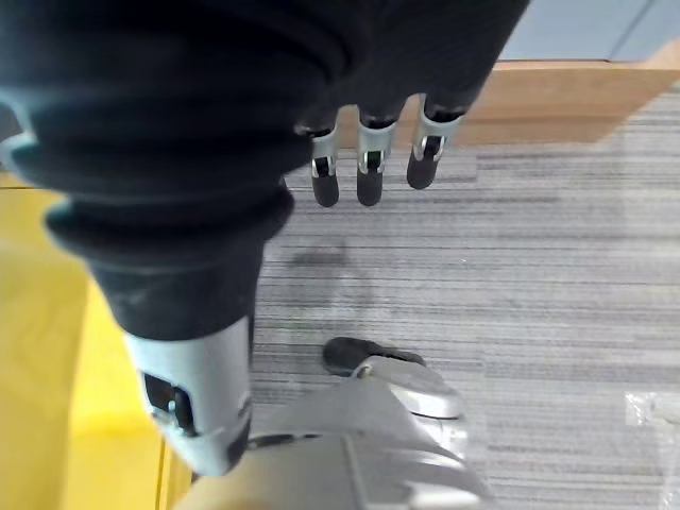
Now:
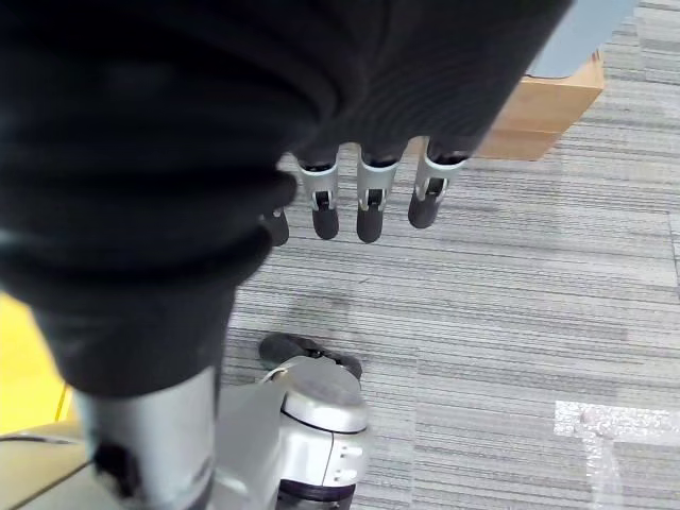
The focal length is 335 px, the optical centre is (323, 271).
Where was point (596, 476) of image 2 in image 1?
[667, 461]
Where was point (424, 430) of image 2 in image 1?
[496, 431]
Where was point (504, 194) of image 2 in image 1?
[564, 182]
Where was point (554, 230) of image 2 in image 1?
[618, 216]
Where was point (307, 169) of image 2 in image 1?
moved
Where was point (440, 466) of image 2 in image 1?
[514, 464]
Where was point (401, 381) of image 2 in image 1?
[468, 386]
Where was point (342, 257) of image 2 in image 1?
[395, 264]
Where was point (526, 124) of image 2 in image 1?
[592, 109]
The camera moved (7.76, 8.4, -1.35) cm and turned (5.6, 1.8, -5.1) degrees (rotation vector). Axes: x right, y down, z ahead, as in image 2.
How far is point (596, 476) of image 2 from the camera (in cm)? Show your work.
Match in image 1: (667, 461)
Lens distortion: too large to triangulate
Estimated depth ≈ 53.4 cm
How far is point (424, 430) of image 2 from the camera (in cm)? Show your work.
Match in image 1: (496, 431)
Lens distortion: small
With the camera's turn undone = (496, 431) rotated by (-5.6, -1.8, 5.1) degrees = (475, 486)
Disparity in y = 486 - 430 = 56 px
Pixels from centre = 486 - 271 = 215 px
Depth = (focal length · move down - pixels from centre · move ahead) / disparity = (335 · 8.4 - 215 · (-1.35)) / 56 = (2814 - (-290.25)) / 56 = 3104.25 / 56 = 55.4 cm
